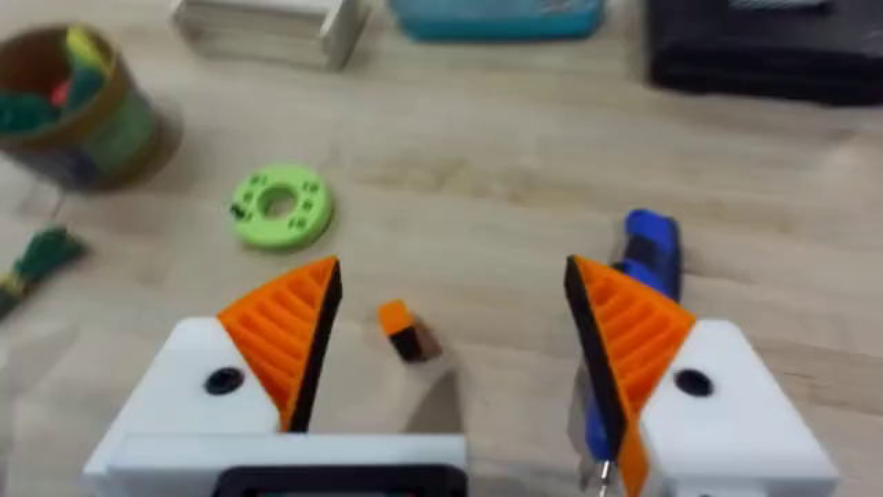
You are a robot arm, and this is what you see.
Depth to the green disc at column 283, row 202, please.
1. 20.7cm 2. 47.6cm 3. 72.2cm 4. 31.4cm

2.

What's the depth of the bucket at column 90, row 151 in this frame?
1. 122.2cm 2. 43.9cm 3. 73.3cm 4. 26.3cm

2.

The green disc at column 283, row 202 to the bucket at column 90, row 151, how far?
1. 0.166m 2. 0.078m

1.

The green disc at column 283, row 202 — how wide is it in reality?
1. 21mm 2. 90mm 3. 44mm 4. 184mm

2.

